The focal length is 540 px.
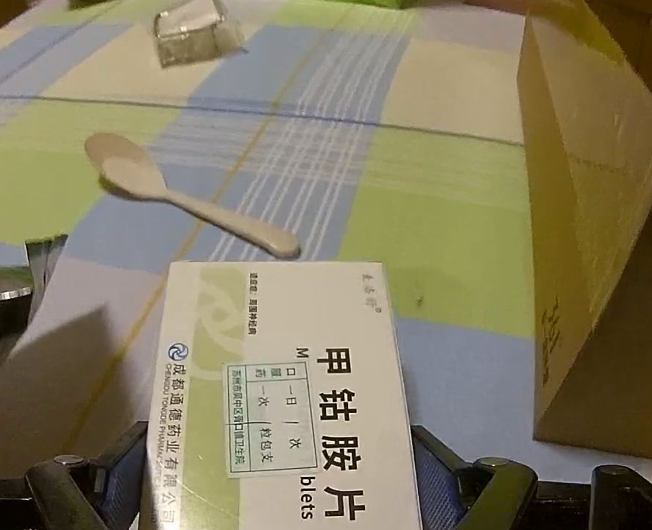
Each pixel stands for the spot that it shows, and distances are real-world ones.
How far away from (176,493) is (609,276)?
128 mm

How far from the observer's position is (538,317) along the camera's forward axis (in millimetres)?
230

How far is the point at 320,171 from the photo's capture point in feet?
1.060

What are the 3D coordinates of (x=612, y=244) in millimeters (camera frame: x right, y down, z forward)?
(83, -7, 145)

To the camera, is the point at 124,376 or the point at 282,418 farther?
the point at 124,376

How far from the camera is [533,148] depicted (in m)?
0.308

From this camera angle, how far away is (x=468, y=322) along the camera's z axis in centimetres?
23.9

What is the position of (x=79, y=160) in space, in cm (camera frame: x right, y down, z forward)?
(-16.1, -7.1, 33.5)

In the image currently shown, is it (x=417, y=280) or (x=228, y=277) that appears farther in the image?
(x=417, y=280)

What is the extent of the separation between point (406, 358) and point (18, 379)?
16.7 cm

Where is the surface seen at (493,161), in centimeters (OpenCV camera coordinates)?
(10.7, -6.7, 33.7)

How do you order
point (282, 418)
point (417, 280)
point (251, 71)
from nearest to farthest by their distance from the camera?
1. point (282, 418)
2. point (417, 280)
3. point (251, 71)

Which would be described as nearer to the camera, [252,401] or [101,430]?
[252,401]

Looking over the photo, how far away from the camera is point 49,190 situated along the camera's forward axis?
311mm

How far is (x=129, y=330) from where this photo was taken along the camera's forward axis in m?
0.230

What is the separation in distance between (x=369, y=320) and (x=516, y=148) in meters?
0.254

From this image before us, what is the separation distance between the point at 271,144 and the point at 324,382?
24.0 cm

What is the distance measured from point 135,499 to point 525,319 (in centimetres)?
19.0

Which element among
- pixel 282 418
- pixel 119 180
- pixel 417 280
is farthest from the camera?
pixel 119 180

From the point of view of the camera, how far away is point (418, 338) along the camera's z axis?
23.1 centimetres

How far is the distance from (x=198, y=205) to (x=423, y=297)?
0.424 ft

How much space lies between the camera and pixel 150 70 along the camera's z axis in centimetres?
43.7

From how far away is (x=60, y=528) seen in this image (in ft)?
0.215
